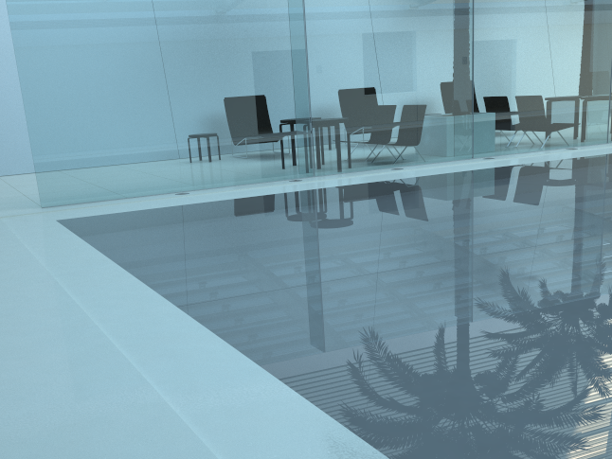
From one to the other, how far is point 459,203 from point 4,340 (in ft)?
19.0

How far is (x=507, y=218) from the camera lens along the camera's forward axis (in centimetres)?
818

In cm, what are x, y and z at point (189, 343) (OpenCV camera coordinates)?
(-66, 64, 464)

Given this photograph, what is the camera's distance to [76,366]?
4232 millimetres

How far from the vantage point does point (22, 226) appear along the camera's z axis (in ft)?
31.5

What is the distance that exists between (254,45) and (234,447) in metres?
9.43

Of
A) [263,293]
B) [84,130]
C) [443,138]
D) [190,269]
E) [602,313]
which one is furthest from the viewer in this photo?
[443,138]

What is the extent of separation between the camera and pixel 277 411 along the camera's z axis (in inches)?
139

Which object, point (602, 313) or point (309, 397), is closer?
point (309, 397)

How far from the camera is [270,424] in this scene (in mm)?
3378

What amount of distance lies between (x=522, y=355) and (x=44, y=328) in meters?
2.84

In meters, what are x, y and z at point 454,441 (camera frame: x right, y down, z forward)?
(0.58, 0.82, 3.12)

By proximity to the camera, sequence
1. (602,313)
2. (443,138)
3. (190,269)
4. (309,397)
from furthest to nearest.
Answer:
1. (443,138)
2. (190,269)
3. (602,313)
4. (309,397)

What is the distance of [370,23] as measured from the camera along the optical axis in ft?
41.6

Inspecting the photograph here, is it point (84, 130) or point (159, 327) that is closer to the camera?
point (159, 327)

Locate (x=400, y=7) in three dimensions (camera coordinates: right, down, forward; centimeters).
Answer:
(138, -319, 1285)

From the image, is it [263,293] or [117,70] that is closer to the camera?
[263,293]

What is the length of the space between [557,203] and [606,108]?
667 centimetres

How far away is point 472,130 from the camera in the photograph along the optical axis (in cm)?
1367

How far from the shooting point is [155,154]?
11555 mm

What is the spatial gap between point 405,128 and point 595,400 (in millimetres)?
9954

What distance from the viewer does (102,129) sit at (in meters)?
11.2

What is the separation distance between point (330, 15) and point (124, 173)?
146 inches
